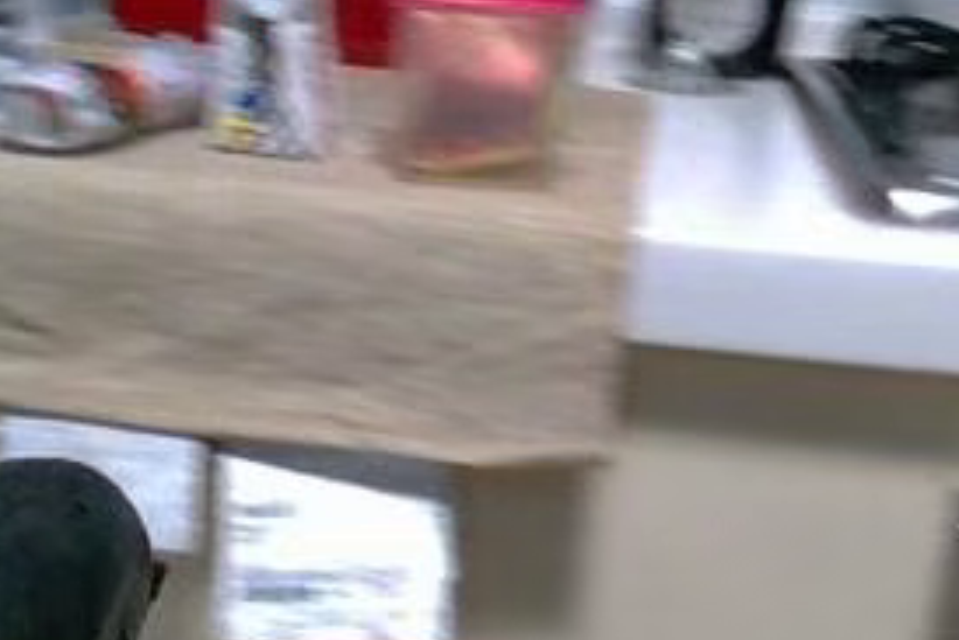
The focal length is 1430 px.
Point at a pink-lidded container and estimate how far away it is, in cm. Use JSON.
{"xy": [484, 40], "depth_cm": 45.1}
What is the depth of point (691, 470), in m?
0.466
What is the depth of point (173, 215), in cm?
44.4
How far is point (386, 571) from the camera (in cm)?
45.6
